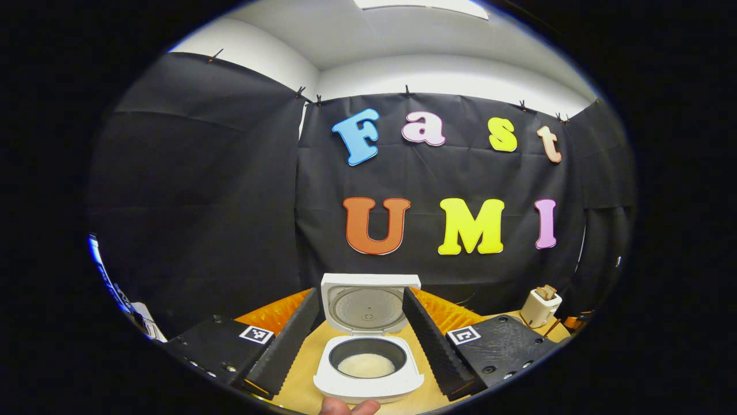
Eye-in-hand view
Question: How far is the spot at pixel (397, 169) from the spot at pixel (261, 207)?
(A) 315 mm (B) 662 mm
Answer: B

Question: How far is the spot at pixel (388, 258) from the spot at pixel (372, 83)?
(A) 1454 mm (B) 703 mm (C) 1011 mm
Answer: A

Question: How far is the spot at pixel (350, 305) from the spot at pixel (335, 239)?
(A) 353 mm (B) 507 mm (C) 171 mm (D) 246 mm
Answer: B

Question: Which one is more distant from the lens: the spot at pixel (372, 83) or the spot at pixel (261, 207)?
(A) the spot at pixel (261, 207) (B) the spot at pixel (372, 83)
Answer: B

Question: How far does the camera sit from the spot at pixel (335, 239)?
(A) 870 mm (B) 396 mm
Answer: A

